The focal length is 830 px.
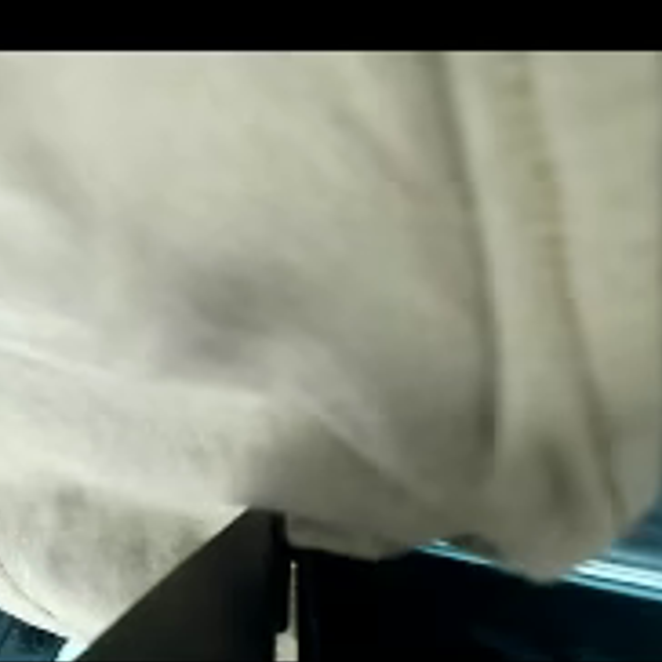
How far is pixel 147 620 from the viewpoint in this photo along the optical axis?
0.104 meters

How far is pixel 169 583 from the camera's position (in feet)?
0.380

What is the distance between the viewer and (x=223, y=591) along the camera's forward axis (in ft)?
0.376

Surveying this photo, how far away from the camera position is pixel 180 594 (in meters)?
0.112

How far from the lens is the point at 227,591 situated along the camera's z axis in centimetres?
11.5

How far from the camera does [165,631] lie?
101 mm
